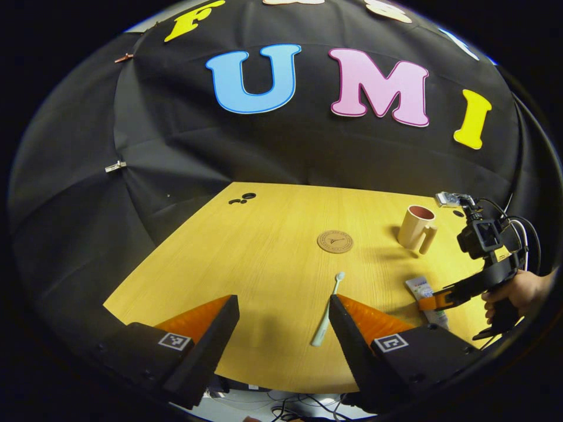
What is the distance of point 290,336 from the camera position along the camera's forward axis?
227 millimetres

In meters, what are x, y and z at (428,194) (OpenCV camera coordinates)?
(0.625, -0.087, 0.620)

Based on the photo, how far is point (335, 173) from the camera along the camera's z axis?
67.0cm

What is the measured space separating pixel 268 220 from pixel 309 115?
0.411 metres

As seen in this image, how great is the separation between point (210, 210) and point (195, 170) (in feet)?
0.749

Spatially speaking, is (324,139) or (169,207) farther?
(169,207)

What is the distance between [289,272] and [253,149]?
509mm

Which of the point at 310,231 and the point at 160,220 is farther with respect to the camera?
the point at 160,220

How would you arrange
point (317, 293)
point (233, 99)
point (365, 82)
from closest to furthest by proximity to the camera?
point (317, 293)
point (365, 82)
point (233, 99)

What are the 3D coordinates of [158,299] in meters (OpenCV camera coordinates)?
(-0.245, 0.195, 0.271)

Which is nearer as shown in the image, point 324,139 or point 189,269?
point 189,269

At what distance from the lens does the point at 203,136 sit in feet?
2.014

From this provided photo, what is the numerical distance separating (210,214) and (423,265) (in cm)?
62.1

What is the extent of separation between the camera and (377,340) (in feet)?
0.209

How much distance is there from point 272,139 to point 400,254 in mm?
566

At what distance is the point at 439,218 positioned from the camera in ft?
1.556

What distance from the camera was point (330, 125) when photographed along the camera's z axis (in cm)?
55.4

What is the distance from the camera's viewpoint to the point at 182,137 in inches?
23.82

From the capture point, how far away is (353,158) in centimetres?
61.8

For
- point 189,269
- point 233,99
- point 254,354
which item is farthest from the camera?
point 233,99

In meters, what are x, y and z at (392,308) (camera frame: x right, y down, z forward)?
(0.196, 0.195, 0.246)

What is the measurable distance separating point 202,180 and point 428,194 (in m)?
0.958

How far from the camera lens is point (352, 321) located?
0.316ft
